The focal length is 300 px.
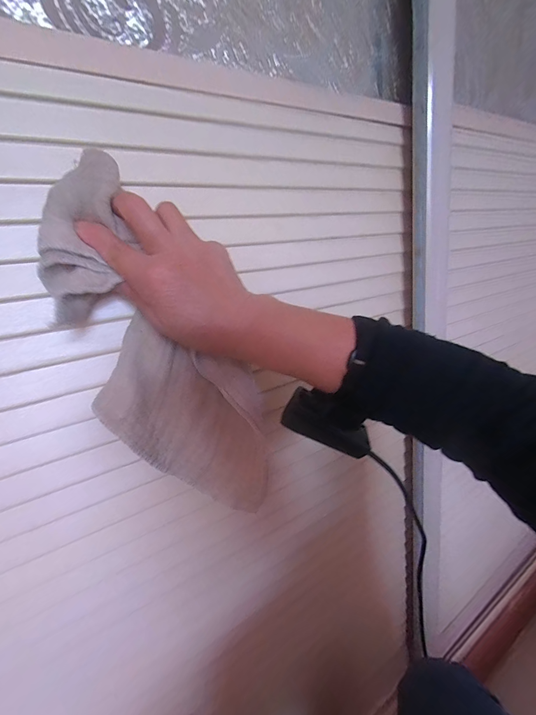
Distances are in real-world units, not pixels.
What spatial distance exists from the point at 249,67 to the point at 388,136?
0.601 feet

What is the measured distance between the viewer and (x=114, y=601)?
0.29m

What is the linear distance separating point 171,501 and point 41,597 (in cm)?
12.0

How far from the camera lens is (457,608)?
0.55 m

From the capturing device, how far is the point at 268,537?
376 mm

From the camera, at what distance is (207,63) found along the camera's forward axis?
260 millimetres

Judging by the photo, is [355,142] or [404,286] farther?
[404,286]

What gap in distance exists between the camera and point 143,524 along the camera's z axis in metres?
0.29

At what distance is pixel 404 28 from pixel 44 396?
52.9cm

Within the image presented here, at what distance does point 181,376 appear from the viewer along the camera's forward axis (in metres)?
0.27

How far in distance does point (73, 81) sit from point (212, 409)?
0.26m

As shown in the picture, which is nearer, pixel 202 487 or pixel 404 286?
pixel 202 487

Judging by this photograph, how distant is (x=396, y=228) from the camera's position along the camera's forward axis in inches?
15.72

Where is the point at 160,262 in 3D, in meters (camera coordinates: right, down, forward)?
(-0.070, -0.062, 0.199)

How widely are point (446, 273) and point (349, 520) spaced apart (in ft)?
1.25

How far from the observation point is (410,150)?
14.77 inches

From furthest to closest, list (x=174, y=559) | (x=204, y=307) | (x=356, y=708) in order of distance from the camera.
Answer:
(x=356, y=708), (x=174, y=559), (x=204, y=307)

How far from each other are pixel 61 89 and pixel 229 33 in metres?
0.16

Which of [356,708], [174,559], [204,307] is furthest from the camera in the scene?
[356,708]

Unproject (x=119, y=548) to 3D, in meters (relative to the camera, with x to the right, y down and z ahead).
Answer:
(-0.139, 0.178, 0.283)

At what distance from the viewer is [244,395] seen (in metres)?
0.25

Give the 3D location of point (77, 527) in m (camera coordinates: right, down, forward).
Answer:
(-0.163, 0.146, 0.261)

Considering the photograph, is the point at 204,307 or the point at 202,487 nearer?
the point at 204,307
